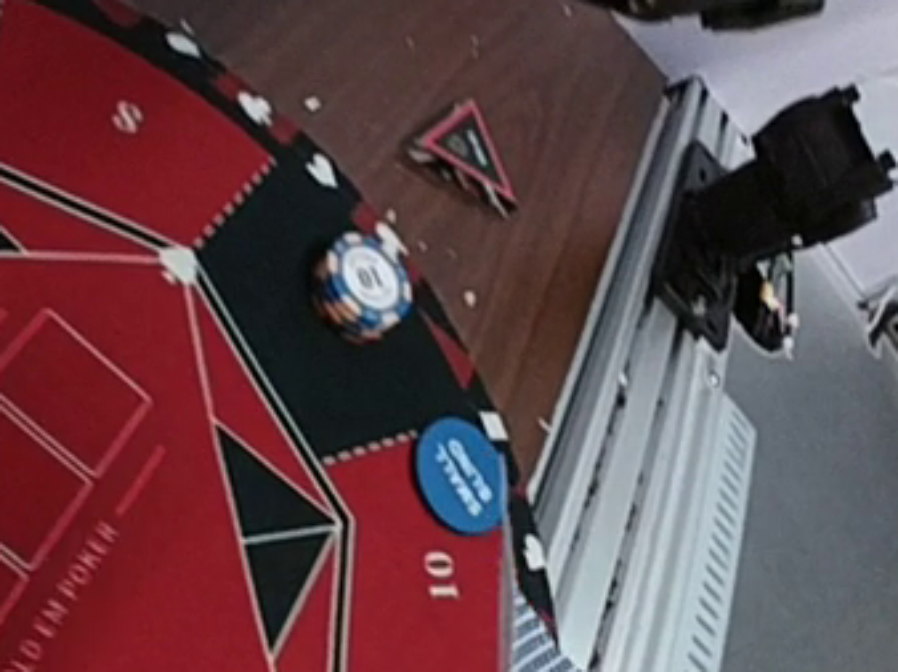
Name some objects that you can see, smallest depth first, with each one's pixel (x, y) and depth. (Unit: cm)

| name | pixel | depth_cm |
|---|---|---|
| poker chip | [359, 288] | 34.7 |
| blue round button | [460, 474] | 36.0 |
| red black triangle | [458, 144] | 44.4 |

